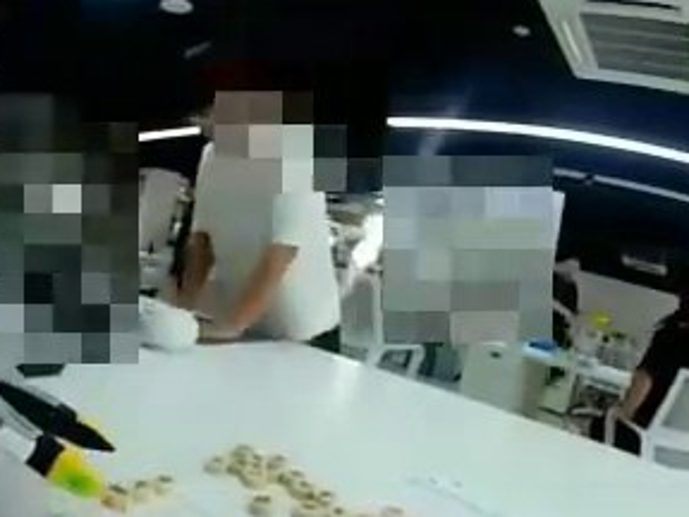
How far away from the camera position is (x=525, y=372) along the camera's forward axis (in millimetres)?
3250

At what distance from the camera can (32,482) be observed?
35.9 centimetres

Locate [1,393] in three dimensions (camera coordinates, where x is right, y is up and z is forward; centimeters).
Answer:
(-27.0, -9.5, 32.0)

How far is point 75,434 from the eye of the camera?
1.183ft

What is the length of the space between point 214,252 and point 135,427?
0.889 m

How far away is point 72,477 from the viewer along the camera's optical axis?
1.066ft

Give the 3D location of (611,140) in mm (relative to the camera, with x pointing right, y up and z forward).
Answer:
(2235, 1095, 3763)

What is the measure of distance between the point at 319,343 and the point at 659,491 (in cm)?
103.3

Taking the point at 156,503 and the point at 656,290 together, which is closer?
the point at 156,503

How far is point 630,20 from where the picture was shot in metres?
1.924

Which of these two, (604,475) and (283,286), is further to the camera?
(283,286)

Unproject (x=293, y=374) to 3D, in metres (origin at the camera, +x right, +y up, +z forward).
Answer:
(-0.106, -0.240, 1.022)

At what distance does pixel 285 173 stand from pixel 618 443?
1.930 m

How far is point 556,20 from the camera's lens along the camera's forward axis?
218.5 cm

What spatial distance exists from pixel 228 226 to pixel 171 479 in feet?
3.339

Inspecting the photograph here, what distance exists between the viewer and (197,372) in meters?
0.894

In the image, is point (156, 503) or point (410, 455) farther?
point (410, 455)

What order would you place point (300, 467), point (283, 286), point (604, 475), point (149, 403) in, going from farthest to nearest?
point (283, 286)
point (604, 475)
point (149, 403)
point (300, 467)

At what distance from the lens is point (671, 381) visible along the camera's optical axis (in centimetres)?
184.0

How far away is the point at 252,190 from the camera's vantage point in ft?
4.475

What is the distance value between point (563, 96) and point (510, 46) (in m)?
0.706

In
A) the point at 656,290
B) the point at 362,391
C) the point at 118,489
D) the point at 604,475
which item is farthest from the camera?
the point at 656,290

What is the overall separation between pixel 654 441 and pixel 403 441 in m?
1.822
